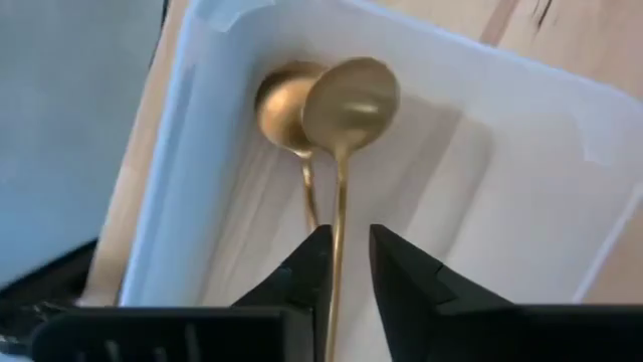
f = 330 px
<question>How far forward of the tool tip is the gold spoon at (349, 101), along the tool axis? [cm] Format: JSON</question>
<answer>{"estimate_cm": 3.3}</answer>
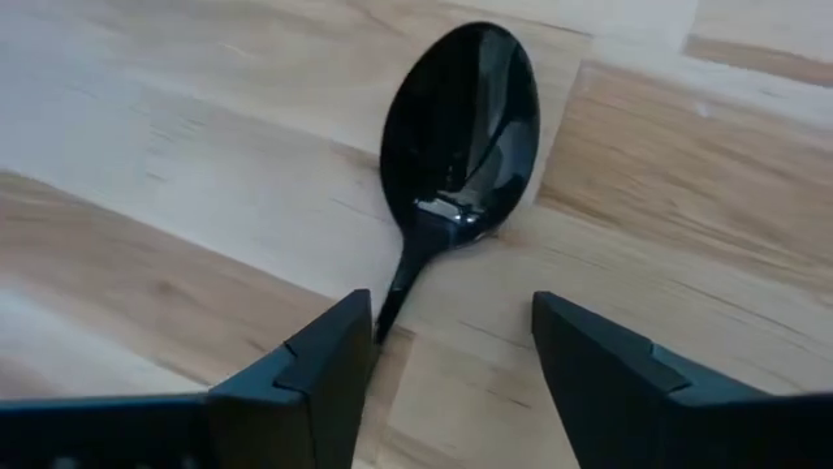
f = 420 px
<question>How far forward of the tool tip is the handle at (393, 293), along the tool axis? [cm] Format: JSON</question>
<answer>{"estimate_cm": 0.7}</answer>
